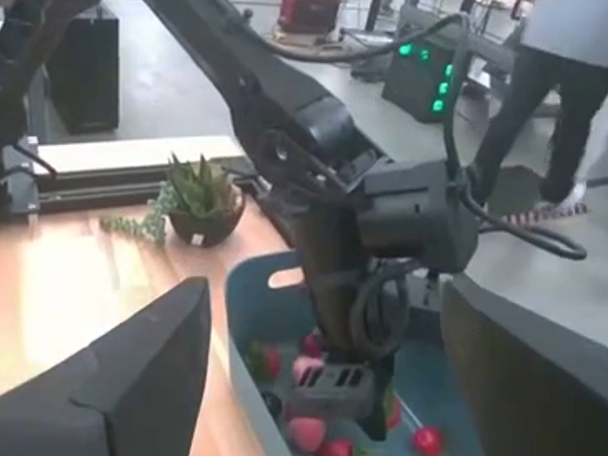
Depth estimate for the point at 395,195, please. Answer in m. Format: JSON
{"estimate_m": 0.366}
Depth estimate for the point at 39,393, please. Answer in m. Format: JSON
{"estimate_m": 0.060}
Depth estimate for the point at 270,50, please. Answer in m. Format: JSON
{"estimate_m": 0.406}
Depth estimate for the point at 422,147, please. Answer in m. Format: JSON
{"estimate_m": 3.224}
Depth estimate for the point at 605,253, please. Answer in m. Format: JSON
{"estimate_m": 2.764}
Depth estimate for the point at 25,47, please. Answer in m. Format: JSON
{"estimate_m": 0.494}
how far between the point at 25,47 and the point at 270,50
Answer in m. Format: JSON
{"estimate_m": 0.259}
